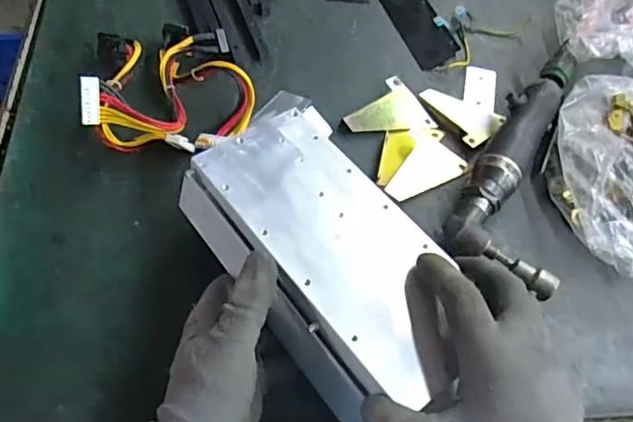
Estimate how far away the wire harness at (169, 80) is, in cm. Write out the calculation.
Edges: (97, 90), (255, 90)
Real size parallel to the image plane: about 15.0 cm
Size in the image = 255 - 97 = 158 px
Focal length: about 550 px
Distance from the camera = focal length * real size / size in the image = 550 * 15.0 / 158 = 52.2 cm
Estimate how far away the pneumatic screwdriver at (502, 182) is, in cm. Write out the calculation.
Edges: (563, 42), (543, 301)
Real size parallel to the image plane: about 23.8 cm
Size in the image = sqrt((563 - 543)^2 + (301 - 42)^2) = 260 px
Distance from the camera = focal length * real size / size in the image = 550 * 23.8 / 260 = 50.3 cm
